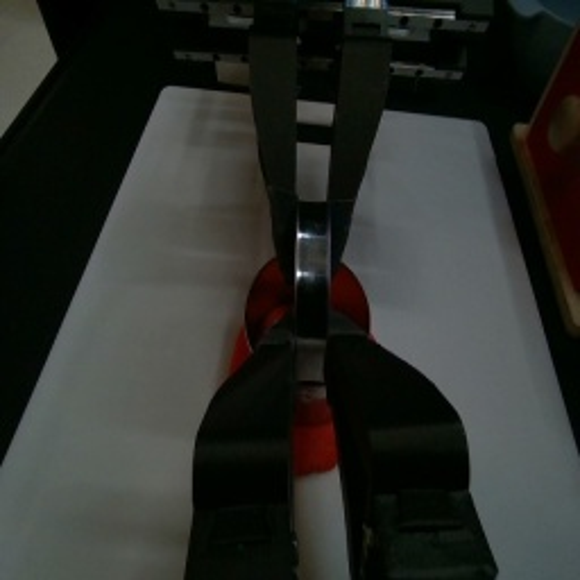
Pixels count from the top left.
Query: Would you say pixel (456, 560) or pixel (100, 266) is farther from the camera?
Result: pixel (100, 266)
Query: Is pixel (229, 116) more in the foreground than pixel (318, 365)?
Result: Nope.
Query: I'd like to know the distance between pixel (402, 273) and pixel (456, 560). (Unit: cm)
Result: 18.0
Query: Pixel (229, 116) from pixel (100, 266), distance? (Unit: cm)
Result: 14.0
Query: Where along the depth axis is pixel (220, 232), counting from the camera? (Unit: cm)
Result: 24.0
